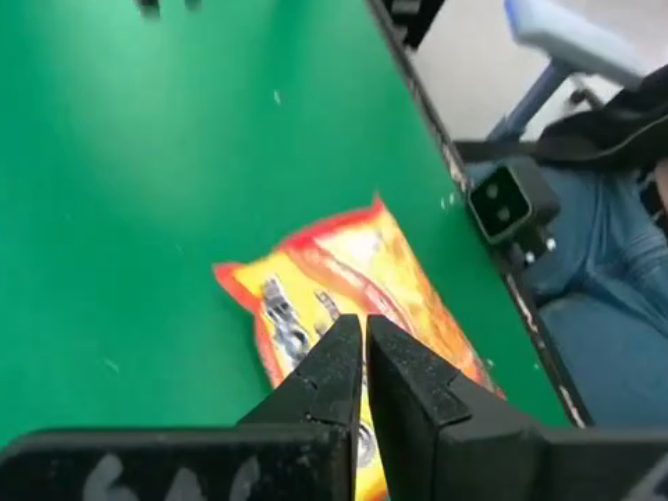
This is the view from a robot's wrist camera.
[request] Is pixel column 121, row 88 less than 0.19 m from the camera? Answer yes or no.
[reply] no
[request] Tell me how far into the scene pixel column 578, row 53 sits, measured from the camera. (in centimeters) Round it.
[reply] 63
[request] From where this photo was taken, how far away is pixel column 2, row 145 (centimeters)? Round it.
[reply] 25
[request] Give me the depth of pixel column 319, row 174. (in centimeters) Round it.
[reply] 31
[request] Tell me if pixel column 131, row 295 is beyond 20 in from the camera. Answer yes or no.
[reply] no
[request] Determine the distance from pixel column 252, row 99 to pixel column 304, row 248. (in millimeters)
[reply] 144
